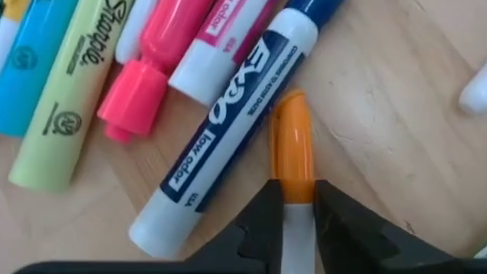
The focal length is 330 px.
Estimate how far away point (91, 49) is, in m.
0.12
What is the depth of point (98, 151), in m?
0.13
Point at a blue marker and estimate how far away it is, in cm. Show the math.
Location: (20, 83)
Edges: (19, 32), (58, 47)
Apparent span = √((58 - 19)² + (47 - 32)²) = 42 px
Real span ≈ 1.4 cm
Depth = focal length × real span / apparent span = 330 × 1.4 / 42 = 11.0 cm
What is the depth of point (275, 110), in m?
0.12
